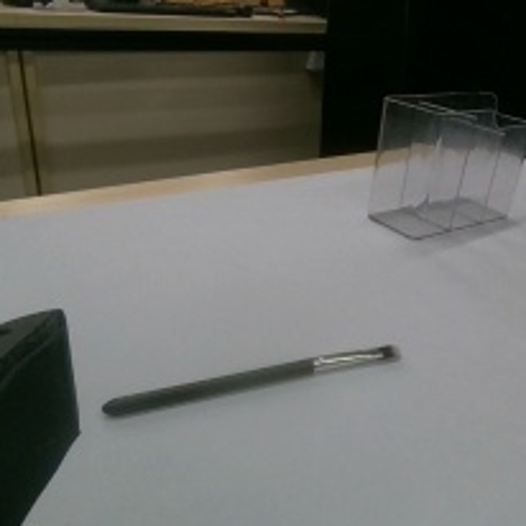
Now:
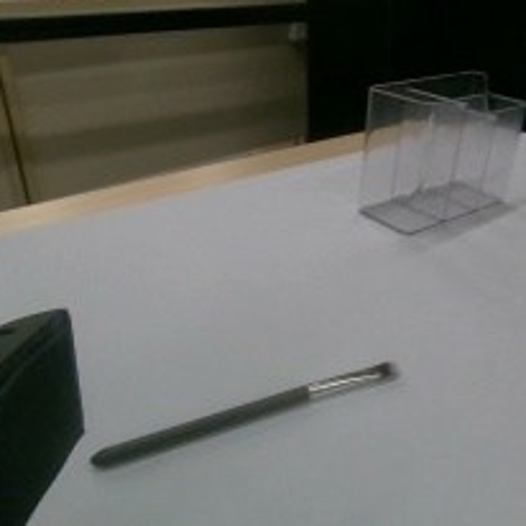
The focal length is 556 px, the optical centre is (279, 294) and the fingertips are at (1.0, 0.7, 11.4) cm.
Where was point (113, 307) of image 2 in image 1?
[122, 284]
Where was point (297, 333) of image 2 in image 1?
[304, 315]
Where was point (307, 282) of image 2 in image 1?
[315, 273]
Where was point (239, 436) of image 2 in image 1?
[245, 398]
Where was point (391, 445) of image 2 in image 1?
[392, 417]
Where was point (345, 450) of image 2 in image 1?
[347, 418]
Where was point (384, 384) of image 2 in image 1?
[386, 364]
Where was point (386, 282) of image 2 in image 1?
[392, 279]
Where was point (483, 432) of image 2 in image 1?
[482, 413]
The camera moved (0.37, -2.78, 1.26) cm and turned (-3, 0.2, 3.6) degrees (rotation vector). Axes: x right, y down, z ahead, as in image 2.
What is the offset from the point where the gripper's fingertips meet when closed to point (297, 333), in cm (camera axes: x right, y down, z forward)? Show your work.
Same point in image 1: (304, 315)
Lens distortion: small
With the camera's turn undone = (304, 315) rotated by (3, -0.2, -3.6) degrees = (302, 284)
Parallax in y = 284 - 333 = -49 px
Pixels from centre = 284 - 294 = -10 px
Depth = (focal length * move down - pixels from centre * move ahead) / parallax = (556 * (-2.78) - (-10) * 1.26) / (-49) = (-1545.68 - (-12.6)) / (-49) = -1533.08 / (-49) = 31.3 cm
Right of the camera = (x - centre x) * depth / focal length = (297 - 279) * 31.3 / 556 = 1.0 cm
Down from the camera = (y - centre y) * depth / focal length = (333 - 294) * 31.3 / 556 = 2.2 cm
From the fingertips = (right, down, depth) - fingertips = (1.0, 2.2, 31.3) - (1.0, 0.7, 11.4) = (0.0, 1.5, 19.9) cm
Between the fingers? no
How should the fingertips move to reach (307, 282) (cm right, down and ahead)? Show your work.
Same point in image 1: (315, 273)
Lens distortion: small
With the camera's turn undone = (315, 273) rotated by (3, -0.2, -3.6) degrees = (311, 242)
Parallax in y = 242 - 282 = -40 px
Pixels from centre = 242 - 294 = -52 px
Depth = (focal length * move down - pixels from centre * move ahead) / parallax = (556 * (-2.78) - (-52) * 1.26) / (-40) = (-1545.68 - (-65.52)) / (-40) = -1480.16 / (-40) = 37.0 cm
Right of the camera = (x - centre x) * depth / focal length = (307 - 279) * 37.0 / 556 = 1.9 cm
Down from the camera = (y - centre y) * depth / focal length = (282 - 294) * 37.0 / 556 = -0.8 cm
From the fingertips = (right, down, depth) - fingertips = (1.9, -0.8, 37.0) - (1.0, 0.7, 11.4) = (0.9, -1.5, 25.6) cm
Between the fingers? no
